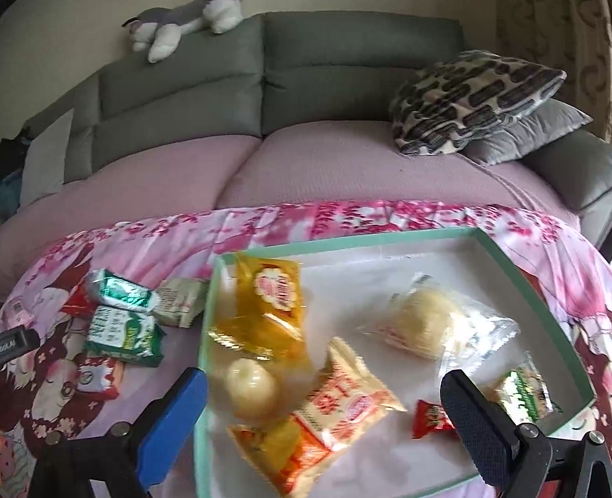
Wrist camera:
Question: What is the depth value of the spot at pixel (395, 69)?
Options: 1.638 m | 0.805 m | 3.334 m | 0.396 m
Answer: 0.805 m

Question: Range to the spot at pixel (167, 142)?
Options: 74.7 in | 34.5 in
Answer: 34.5 in

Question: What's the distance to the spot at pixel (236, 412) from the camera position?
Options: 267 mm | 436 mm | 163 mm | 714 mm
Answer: 163 mm

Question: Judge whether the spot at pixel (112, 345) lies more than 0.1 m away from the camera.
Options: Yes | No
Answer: Yes

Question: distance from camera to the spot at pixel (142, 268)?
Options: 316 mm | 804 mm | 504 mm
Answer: 316 mm

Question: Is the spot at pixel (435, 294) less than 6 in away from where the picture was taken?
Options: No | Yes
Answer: No

